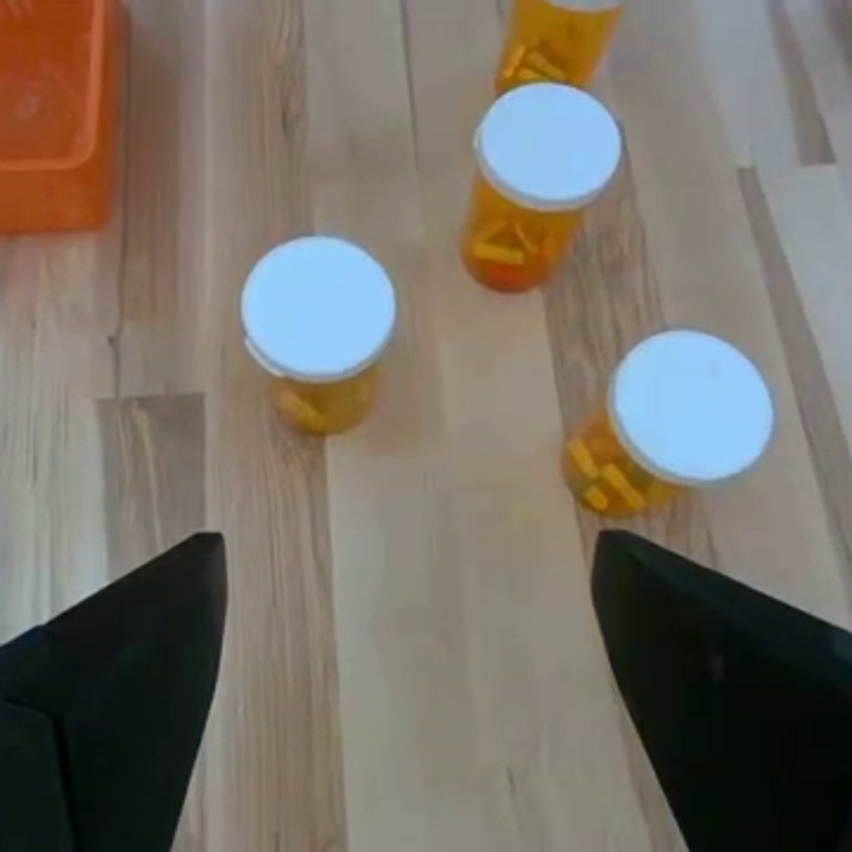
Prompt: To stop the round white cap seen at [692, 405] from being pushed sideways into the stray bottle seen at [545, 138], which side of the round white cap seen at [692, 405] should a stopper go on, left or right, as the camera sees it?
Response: left

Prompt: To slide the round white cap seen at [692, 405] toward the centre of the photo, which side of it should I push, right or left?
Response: right

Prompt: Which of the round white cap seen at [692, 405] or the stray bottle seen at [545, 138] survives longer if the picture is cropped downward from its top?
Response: the round white cap

